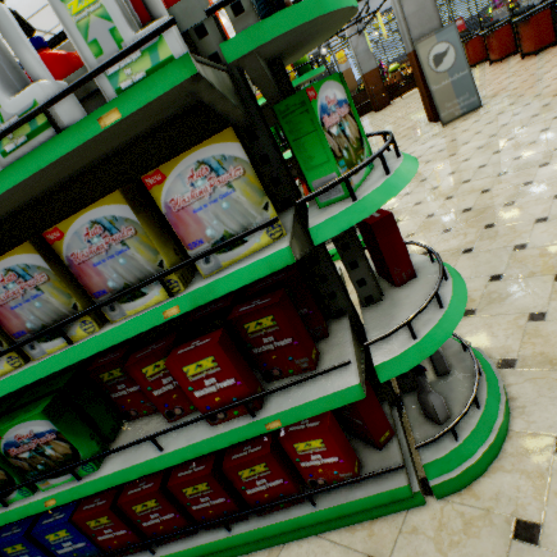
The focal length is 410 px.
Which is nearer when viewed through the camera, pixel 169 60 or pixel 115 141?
pixel 169 60

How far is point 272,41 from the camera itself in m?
1.26

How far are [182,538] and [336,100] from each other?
218cm

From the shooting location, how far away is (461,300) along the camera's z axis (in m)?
1.74

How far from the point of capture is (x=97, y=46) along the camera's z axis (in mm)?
1335

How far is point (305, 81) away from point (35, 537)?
455cm

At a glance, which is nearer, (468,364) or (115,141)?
(115,141)

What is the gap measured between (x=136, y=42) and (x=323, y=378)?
127 cm

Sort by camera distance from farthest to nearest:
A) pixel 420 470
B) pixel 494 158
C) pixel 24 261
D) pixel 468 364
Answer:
pixel 494 158 > pixel 468 364 > pixel 420 470 > pixel 24 261

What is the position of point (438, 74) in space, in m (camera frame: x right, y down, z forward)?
(3.28, -4.10, 8.66)

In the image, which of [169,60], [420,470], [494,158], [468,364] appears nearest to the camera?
[169,60]

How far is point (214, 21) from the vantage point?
1.66 metres

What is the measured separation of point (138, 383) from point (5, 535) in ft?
4.37

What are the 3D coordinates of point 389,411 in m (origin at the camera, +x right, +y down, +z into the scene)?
(0.60, 0.72, 2.14)

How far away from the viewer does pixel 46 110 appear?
4.11 ft

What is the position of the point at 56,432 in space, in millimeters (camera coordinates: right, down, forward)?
(-975, 684, 1783)

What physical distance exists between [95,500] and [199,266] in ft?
4.97

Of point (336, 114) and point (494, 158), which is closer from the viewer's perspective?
point (336, 114)

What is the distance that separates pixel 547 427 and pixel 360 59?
18.5 m

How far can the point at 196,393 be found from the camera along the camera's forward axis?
1666 millimetres

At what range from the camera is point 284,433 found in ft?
6.00

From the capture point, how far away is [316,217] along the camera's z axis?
4.89ft

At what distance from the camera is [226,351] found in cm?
159
